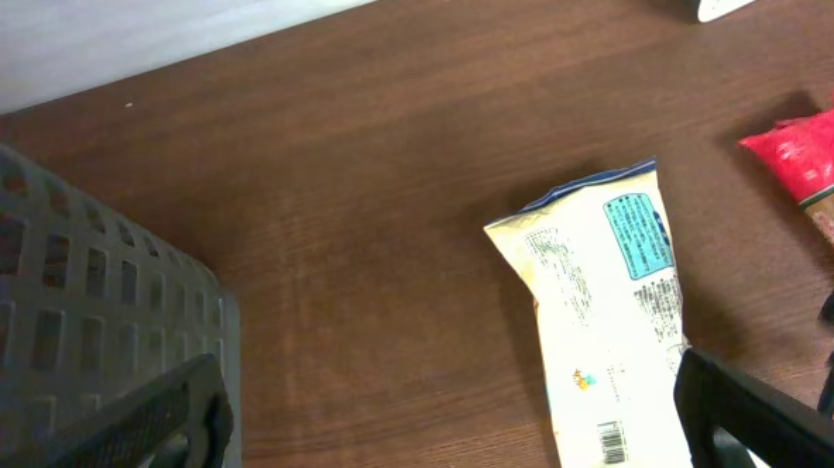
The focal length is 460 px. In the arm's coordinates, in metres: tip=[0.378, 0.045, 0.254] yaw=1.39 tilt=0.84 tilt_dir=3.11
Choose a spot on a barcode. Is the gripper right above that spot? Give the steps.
Barcode: at (610, 433)
Going straight down, the gripper lands at: (509, 388)
Offset right in the picture: about 0.067 m
Offset up in the picture: about -0.028 m
Picture right, in the arm's axes = (cos(yaw), sin(yaw)) = (cos(1.39), sin(1.39)) = (0.180, 0.984)
Picture up, in the arm's axes = (-sin(yaw), cos(yaw)) = (-0.984, 0.180)
Move = offset right * picture right + offset up * picture up = 0.067 * (0.180, 0.984) + (-0.028) * (-0.984, 0.180) = (0.040, 0.061) m
New position = tip + move = (0.378, 0.045) + (0.040, 0.061) = (0.418, 0.106) m
Distance to move = sqrt(0.040^2 + 0.061^2) = 0.073 m
Lined up (within 0.02 m)? 0.073 >= 0.02, so no
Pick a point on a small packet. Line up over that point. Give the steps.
Small packet: at (833, 151)
Going straight down, the gripper lands at: (509, 388)
Offset right in the picture: about 0.243 m
Offset up in the picture: about 0.162 m
Picture right, in the arm's axes = (cos(yaw), sin(yaw)) = (cos(1.39), sin(1.39)) = (0.180, 0.984)
Picture up, in the arm's axes = (-sin(yaw), cos(yaw)) = (-0.984, 0.180)
Move = offset right * picture right + offset up * picture up = 0.243 * (0.180, 0.984) + 0.162 * (-0.984, 0.180) = (-0.116, 0.268) m
New position = tip + move = (0.378, 0.045) + (-0.116, 0.268) = (0.262, 0.313) m
Distance to move = sqrt((-0.116)^2 + 0.268^2) = 0.292 m
Lined up to begin with (within 0.02 m)? 0.292 >= 0.02, so no
